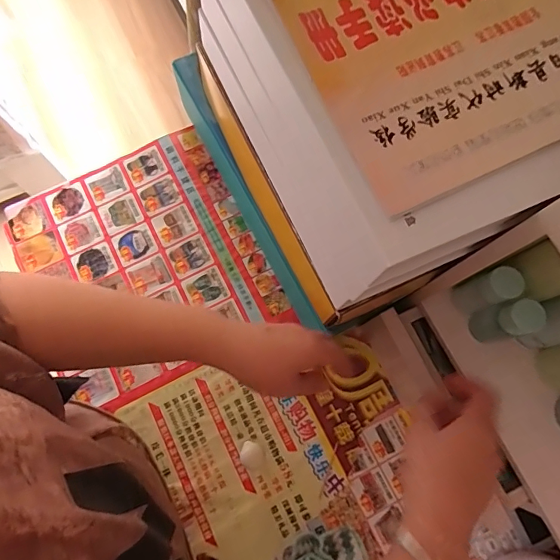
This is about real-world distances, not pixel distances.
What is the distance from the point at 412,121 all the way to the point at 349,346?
30.8cm

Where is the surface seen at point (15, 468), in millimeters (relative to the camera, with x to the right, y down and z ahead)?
(-126, 89, 207)

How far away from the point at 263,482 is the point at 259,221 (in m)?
0.290

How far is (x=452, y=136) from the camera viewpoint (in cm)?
25.3

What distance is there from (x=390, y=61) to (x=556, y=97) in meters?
0.095

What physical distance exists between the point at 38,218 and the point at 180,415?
299 millimetres

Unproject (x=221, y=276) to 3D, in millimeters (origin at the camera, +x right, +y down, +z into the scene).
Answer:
(-73, -5, 531)

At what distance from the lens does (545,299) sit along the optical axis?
1.274ft

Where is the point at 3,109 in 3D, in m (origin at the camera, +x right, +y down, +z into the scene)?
(-0.594, -0.366, 0.902)

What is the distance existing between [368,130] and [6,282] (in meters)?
0.258

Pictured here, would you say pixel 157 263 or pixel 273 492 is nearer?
pixel 273 492

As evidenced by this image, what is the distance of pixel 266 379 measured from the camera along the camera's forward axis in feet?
1.155

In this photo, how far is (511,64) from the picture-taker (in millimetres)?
266

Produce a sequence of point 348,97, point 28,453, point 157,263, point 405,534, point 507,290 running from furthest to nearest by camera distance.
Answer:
point 157,263, point 507,290, point 405,534, point 348,97, point 28,453

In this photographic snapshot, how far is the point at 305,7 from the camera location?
269mm

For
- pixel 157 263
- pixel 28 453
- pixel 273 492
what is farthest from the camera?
pixel 157 263

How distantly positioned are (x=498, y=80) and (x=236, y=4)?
0.614 feet

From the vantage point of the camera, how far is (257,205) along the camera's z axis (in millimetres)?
512

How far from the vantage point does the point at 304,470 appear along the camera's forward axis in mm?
486

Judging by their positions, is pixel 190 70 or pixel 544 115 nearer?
pixel 544 115

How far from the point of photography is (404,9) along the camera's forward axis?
27.5cm

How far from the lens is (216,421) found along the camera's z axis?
0.493 metres

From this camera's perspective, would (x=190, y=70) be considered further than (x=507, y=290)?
Yes
